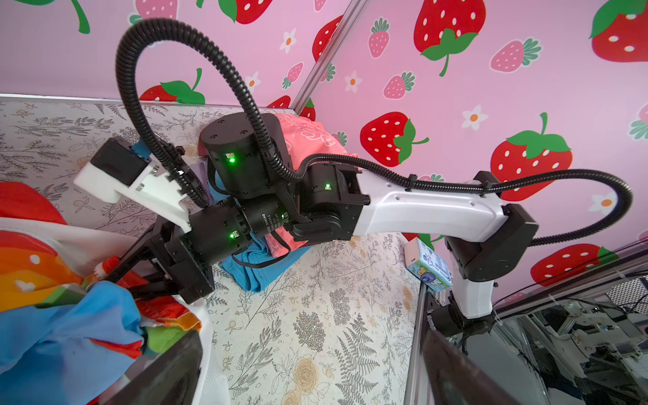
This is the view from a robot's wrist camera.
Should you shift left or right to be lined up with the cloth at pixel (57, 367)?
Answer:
Confirmed: left.
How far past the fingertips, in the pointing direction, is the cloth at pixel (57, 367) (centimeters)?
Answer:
3.4 centimeters.
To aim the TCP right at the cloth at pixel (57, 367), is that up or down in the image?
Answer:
Go down to aim at the cloth at pixel (57, 367).
